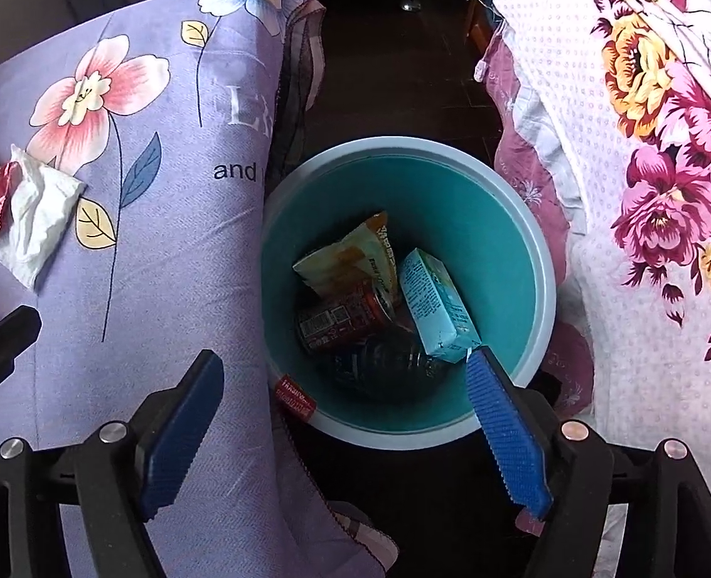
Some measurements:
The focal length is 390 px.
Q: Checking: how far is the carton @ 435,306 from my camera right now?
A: 37.2 centimeters
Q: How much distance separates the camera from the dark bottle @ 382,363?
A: 40.7 centimeters
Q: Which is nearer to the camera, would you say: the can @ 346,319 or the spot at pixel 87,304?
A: the spot at pixel 87,304
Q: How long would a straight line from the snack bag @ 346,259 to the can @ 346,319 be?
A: 6.0 centimeters
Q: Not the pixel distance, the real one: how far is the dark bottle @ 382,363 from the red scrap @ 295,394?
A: 17.2 centimeters
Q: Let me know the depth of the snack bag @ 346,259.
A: 38.8 centimeters
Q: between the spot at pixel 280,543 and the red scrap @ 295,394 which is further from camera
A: the red scrap @ 295,394
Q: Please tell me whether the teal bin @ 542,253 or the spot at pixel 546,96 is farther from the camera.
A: the spot at pixel 546,96
